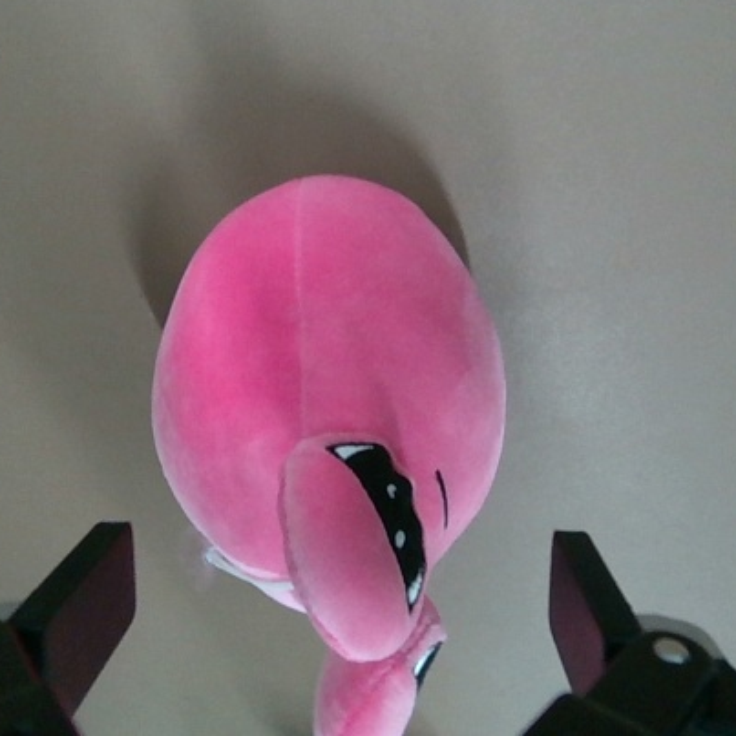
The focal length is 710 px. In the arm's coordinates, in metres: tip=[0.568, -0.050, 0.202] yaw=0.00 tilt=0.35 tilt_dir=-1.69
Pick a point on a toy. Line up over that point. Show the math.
Toy: at (327, 373)
Going straight down, the gripper lands at: (352, 499)
Gap right in the picture ≈ -0.010 m
Gap up in the picture ≈ 0.014 m
Picture right, in the arm's axes = (cos(yaw), sin(yaw)) = (cos(0.00), sin(0.00)) = (1.000, 0.000)
Picture up, in the arm's axes = (-sin(yaw), cos(yaw)) = (0.000, 1.000)
Move = gap right × picture right + gap up × picture up = -0.010 × (1.000, 0.000) + 0.014 × (0.000, 1.000) = (-0.010, 0.014) m
Target = tip + move = (0.568, -0.050) + (-0.010, 0.014) = (0.558, -0.036) m
Length of the move = √((-0.010)² + 0.014²) = 0.017 m
Lined up already (within 0.02 m)? 0.017 < 0.02, so yes
